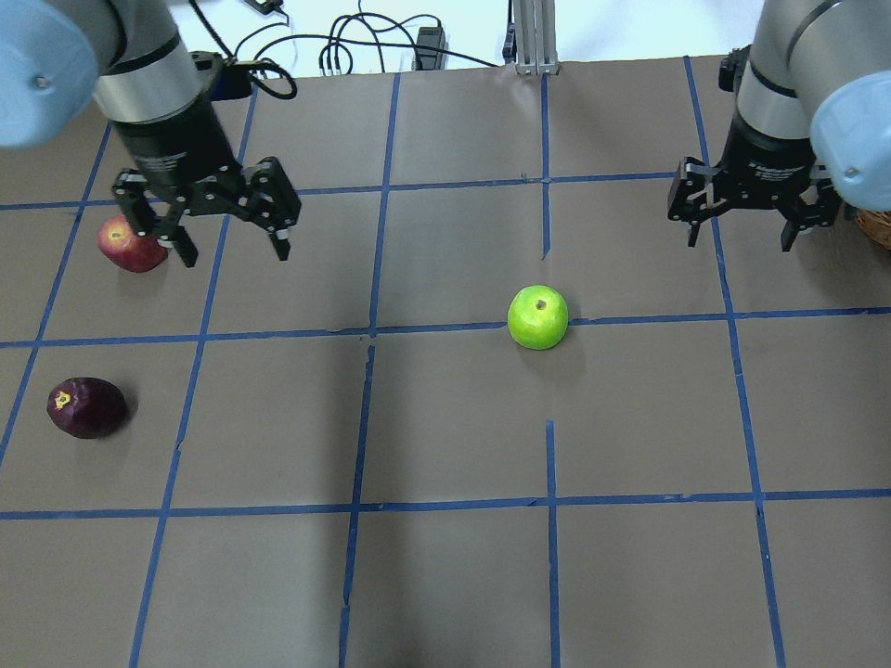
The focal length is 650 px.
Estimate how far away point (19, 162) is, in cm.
105.6
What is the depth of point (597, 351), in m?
0.864
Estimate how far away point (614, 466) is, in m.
0.799
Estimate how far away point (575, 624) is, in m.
0.723
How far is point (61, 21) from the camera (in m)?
0.353
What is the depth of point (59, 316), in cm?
93.8
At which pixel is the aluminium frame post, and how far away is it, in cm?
(534, 20), 97.4 cm
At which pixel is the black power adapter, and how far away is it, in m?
(433, 37), 1.195 m
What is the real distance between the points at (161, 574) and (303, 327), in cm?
34.6
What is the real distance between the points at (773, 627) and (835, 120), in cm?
58.0
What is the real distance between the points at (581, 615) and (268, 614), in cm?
36.0
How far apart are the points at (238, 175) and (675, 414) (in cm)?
56.2
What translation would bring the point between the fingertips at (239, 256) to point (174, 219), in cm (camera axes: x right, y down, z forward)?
-3.1, -2.6, -6.0
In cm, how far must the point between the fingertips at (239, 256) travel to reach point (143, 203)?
9.2
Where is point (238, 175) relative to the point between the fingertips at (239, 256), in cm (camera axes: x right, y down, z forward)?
3.6, -6.0, -8.1
